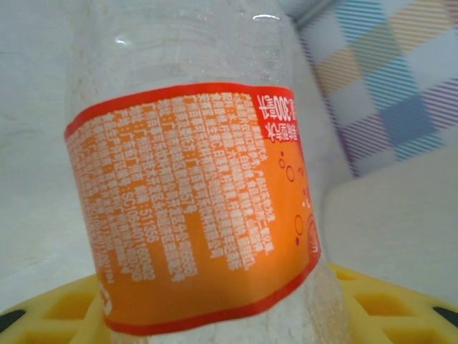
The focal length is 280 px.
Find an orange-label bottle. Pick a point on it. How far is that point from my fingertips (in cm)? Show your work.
Where the fingertips would meet: at (227, 279), depth ≈ 9.3 cm
Orange-label bottle: at (191, 175), depth ≈ 5.1 cm
Forward = object depth − fingertip depth = 5.1 − 9.3 = -4.2 cm
Right of the fingertips ≈ -0.7 cm
Down from the fingertips ≈ -3.5 cm
Straight-line distance = √(forward² + right² + down²) = √((-4.2)² + (-0.7)² + (-3.5)²) = 5.5 cm
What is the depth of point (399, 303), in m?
0.07
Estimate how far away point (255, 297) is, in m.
0.05
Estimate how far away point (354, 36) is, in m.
0.64
